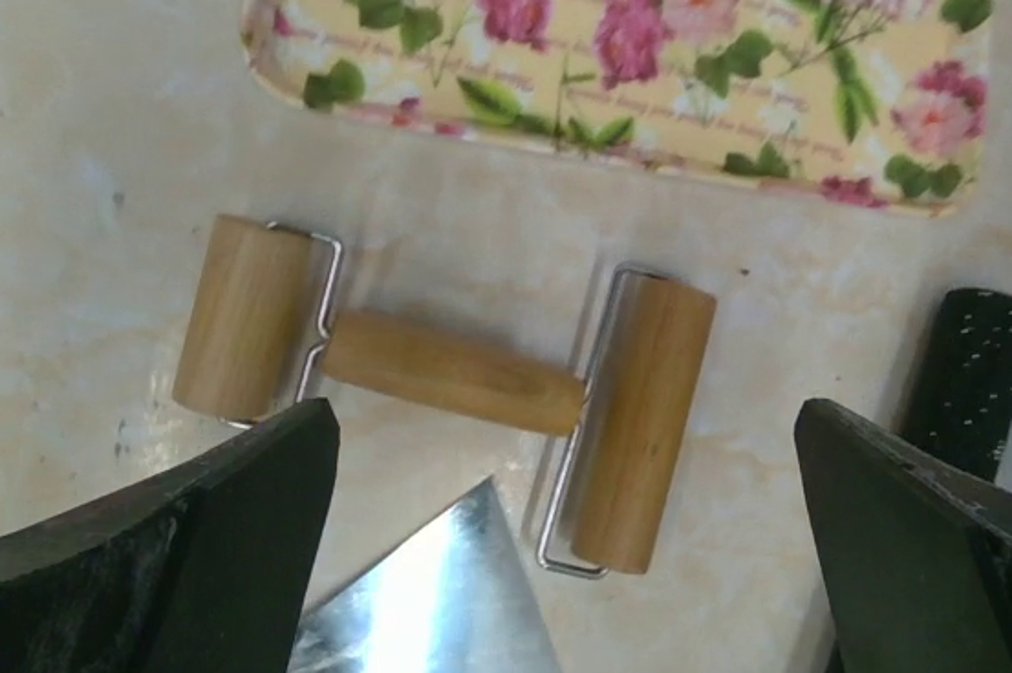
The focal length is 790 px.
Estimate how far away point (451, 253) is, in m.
0.294
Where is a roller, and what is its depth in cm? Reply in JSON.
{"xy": [390, 355], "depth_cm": 26.0}
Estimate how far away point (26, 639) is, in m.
0.065
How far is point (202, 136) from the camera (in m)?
0.271
